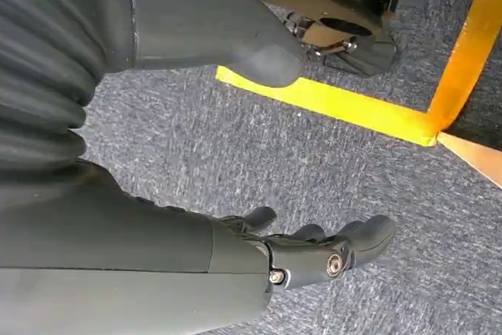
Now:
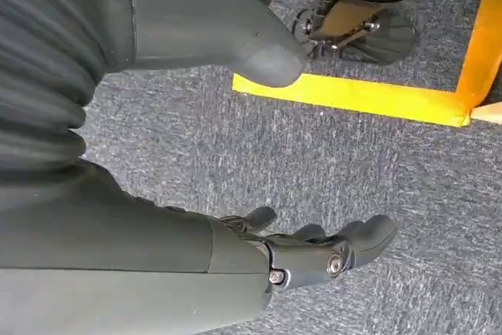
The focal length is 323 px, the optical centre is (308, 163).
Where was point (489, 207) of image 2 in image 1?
[442, 224]
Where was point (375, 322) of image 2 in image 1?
[325, 318]
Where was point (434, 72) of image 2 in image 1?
[409, 91]
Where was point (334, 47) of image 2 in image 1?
[318, 53]
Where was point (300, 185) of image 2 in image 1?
[270, 180]
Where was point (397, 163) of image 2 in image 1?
[364, 172]
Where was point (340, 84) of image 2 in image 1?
[320, 89]
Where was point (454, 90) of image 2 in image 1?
[425, 111]
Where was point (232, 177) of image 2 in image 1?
[205, 164]
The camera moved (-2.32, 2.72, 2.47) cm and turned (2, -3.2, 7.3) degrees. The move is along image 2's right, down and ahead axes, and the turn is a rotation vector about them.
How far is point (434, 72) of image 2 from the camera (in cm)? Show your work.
Match in image 1: (409, 91)
Lens distortion: small
Without the rotation = (409, 91) rotated by (-2, 3.2, -7.3) degrees = (419, 88)
Shift in y = 88 − 72 = 16 px
Pixels from centre = 88 − 163 = -75 px
Depth = (focal length × move down − pixels from centre × move ahead) / shift = (323 × 2.72 − (-75) × 2.47) / 16 = (878.56 − (-185.25)) / 16 = 1063.81 / 16 = 66.5 cm
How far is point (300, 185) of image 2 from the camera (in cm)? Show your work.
Match in image 1: (270, 180)
Lens distortion: small
Without the rotation = (270, 180) rotated by (-2, 3.2, -7.3) degrees = (291, 195)
Shift in y = 195 − 185 = 10 px
Pixels from centre = 195 − 163 = 32 px
Depth = (focal length × move down − pixels from centre × move ahead) / shift = (323 × 2.72 − 32 × 2.47) / 10 = (878.56 − 79.04) / 10 = 799.52 / 10 = 80.0 cm
